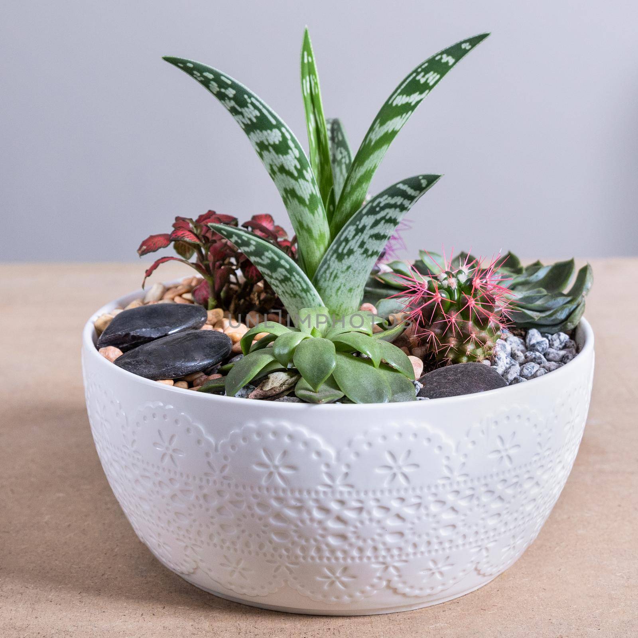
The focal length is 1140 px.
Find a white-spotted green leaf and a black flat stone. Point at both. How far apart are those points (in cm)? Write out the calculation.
White-spotted green leaf: pixel (273, 156), depth ≈ 45.8 cm
Black flat stone: pixel (177, 354), depth ≈ 46.2 cm
Difference across the image ≈ 8.9 cm
Depth difference = 46.2 − 45.8 = 0.4 cm
Straight-line distance = √(difference across the image² + depth difference²) = √(8.9² + 0.4²) = 8.9 cm
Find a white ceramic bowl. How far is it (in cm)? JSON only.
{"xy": [335, 483], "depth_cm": 40.8}
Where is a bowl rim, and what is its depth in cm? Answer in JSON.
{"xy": [285, 406], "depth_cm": 40.5}
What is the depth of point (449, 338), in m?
0.479
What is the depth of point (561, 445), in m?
0.447
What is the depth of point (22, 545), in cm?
50.7
